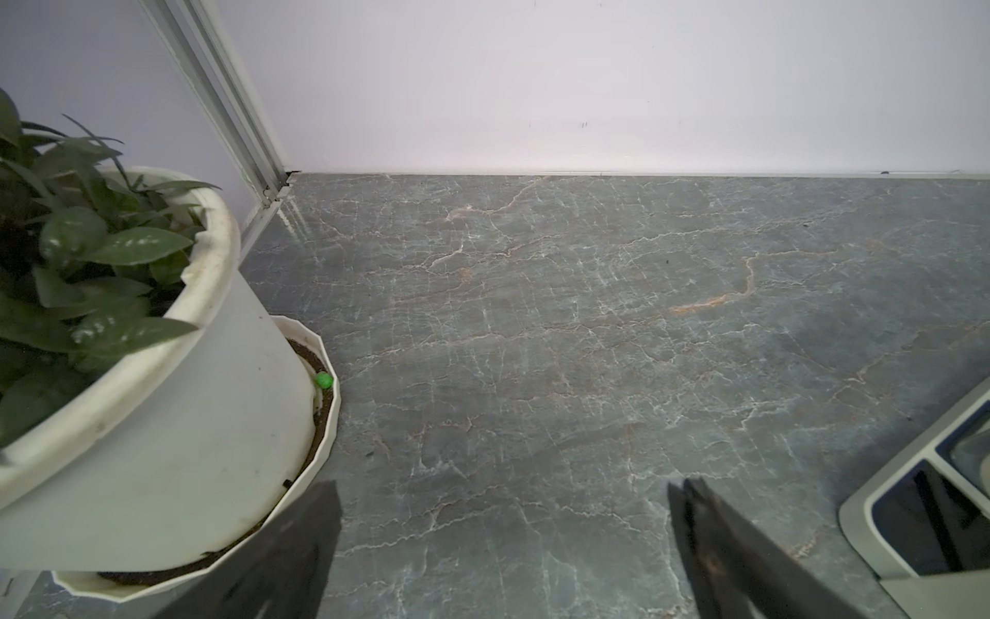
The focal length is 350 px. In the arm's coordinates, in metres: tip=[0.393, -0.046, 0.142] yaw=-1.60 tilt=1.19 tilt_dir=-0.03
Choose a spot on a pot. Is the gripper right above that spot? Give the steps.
Pot: pixel (161, 428)
Spot straight below the gripper: (499, 568)
Gap right in the image ≈ -0.124 m
Gap up in the image ≈ 0.026 m
Image right, in the arm's axes = (cos(yaw), sin(yaw)) = (cos(-1.60), sin(-1.60)) = (-0.029, -1.000)
Image up, in the arm's axes = (-sin(yaw), cos(yaw)) = (1.000, -0.029)
Move = gap right × image right + gap up × image up = -0.124 × (-0.029, -1.000) + 0.026 × (1.000, -0.029) = (0.030, 0.123) m
Goal = tip + move = (0.393, -0.046) + (0.030, 0.123) = (0.423, 0.077) m
Length of the move = √(0.030² + 0.123²) = 0.127 m
Lined up (within 0.02 m)? 0.127 ≥ 0.02, so no
